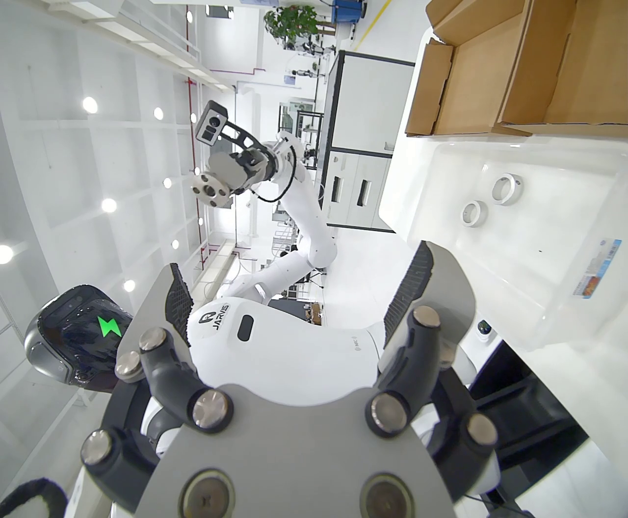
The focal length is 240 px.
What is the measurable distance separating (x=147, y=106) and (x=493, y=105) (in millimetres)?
5847

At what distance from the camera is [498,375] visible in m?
0.712

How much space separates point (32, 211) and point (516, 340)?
173.71 inches

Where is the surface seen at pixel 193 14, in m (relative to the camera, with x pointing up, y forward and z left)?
(5.388, 5.000, 2.378)

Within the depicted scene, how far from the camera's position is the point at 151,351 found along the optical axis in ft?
0.232

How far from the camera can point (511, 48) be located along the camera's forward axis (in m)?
0.348

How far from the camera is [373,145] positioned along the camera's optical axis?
1.020 meters

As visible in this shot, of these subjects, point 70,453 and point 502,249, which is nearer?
point 502,249

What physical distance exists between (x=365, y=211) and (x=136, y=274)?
16.479 feet

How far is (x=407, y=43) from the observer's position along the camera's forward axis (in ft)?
6.752

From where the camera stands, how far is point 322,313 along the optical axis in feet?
17.014

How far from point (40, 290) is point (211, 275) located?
12.611ft

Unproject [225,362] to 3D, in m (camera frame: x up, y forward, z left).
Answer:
(-0.178, 0.380, 0.120)

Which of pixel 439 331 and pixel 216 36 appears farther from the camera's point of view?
pixel 216 36

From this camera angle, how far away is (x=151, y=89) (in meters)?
4.528

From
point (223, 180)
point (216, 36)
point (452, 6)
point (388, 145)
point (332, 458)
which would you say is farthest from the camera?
point (216, 36)

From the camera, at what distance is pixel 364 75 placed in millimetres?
892
